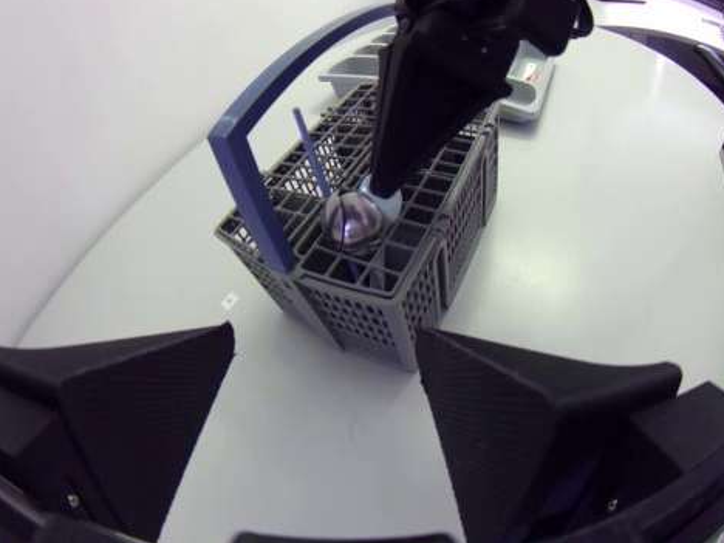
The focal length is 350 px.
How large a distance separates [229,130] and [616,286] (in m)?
0.32

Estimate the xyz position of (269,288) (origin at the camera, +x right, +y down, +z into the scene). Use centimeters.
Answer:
(-7.2, 1.4, 26.7)

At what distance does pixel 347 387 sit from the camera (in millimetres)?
271

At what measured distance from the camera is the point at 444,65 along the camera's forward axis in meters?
0.12

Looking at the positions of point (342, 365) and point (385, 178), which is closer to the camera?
point (385, 178)

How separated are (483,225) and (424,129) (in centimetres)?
20.6

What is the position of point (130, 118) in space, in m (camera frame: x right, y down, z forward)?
(-0.414, -0.268, 0.484)

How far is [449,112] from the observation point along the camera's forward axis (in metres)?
0.14

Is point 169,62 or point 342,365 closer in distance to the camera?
point 342,365

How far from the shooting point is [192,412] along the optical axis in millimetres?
73

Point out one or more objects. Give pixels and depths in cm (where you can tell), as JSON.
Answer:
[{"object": "thin blue stick", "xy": [308, 146]}, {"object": "metal spoon", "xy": [358, 220], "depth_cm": 18.0}]

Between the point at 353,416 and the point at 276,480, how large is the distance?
82 millimetres

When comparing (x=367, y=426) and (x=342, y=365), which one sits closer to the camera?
(x=367, y=426)

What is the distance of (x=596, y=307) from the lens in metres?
0.25

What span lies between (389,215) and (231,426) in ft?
0.73

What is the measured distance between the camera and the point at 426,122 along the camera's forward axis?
0.14 m

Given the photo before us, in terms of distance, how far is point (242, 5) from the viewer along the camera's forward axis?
54.9 centimetres

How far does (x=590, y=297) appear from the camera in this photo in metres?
0.26
